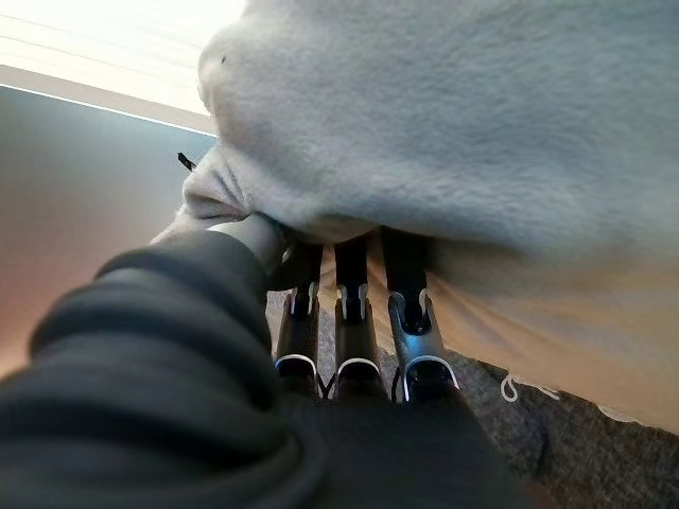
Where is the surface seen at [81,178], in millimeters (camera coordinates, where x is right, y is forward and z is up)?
(-529, 766, 123)

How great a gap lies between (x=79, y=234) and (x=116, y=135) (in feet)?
0.818

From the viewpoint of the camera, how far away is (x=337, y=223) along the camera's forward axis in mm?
108

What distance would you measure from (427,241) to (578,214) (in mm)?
41

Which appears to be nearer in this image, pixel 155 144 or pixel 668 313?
pixel 668 313

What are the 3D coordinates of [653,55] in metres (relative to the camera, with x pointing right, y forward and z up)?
(0.074, 0.074, 0.039)

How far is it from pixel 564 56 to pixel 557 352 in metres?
0.096

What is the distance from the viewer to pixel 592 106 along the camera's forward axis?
8.0cm

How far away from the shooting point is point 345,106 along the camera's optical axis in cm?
10.2

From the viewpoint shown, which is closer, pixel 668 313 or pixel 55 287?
pixel 668 313

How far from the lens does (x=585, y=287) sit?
0.310ft

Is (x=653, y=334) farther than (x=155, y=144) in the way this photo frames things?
No

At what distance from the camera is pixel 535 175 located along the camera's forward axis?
3.36 inches

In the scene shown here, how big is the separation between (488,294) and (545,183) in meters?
0.042

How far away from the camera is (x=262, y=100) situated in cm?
10.6

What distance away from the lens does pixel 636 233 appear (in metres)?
0.082

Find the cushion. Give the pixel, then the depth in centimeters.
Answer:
[477,138], 8.9 centimeters

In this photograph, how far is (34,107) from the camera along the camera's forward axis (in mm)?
730
